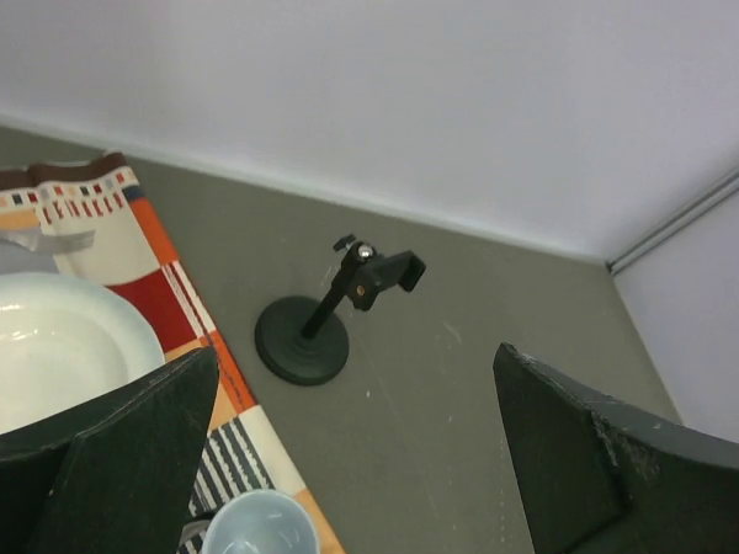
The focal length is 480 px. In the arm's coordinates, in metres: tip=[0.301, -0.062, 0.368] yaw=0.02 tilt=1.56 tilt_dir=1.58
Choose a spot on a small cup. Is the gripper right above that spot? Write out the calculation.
Small cup: pixel (261, 544)
Going straight down, the gripper lands at: (206, 533)
Offset right in the image ≈ 0.054 m
Offset up in the image ≈ 0.009 m, after correcting for the viewing angle (in raw pixels, the point is below the landing spot)
Image right, in the arm's axes = (cos(yaw), sin(yaw)) = (cos(0.02), sin(0.02)) = (1.000, 0.020)
Image up, in the arm's axes = (-sin(yaw), cos(yaw)) = (-0.020, 1.000)
Move = offset right × image right + offset up × image up = 0.054 × (1.000, 0.020) + 0.009 × (-0.020, 1.000) = (0.054, 0.010) m
Target = tip + move = (0.301, -0.062) + (0.054, 0.010) = (0.355, -0.052) m
Distance to move = √(0.054² + 0.010²) = 0.055 m
Lined up (within 0.02 m)? 0.055 ≥ 0.02, so no
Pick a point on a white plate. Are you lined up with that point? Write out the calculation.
White plate: pixel (42, 341)
Going straight down, the gripper lands at: (206, 533)
Offset right in the image ≈ -0.161 m
Offset up in the image ≈ 0.155 m
Image right, in the arm's axes = (cos(yaw), sin(yaw)) = (cos(0.02), sin(0.02)) = (1.000, 0.020)
Image up, in the arm's axes = (-sin(yaw), cos(yaw)) = (-0.020, 1.000)
Move = offset right × image right + offset up × image up = -0.161 × (1.000, 0.020) + 0.155 × (-0.020, 1.000) = (-0.164, 0.152) m
Target = tip + move = (0.301, -0.062) + (-0.164, 0.152) = (0.137, 0.090) m
Distance to move = √((-0.164)² + 0.152²) = 0.224 m
Lined up (within 0.02 m)? 0.224 ≥ 0.02, so no
